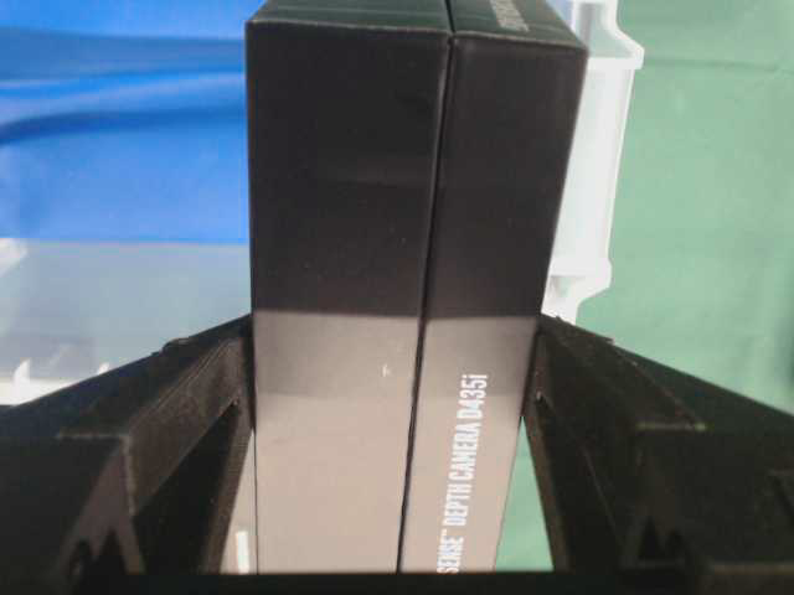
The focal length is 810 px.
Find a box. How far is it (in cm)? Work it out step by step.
Location: (410, 248)
Endpoints: (251, 286), (545, 286)
Size in the image = 545 - 251 = 294 px
Real size: about 5.1 cm
Depth = focal length * real size / size in the image = 810 * 5.1 / 294 = 14.1 cm
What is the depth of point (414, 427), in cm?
15.4
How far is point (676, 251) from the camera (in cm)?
45.2
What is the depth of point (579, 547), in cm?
12.3
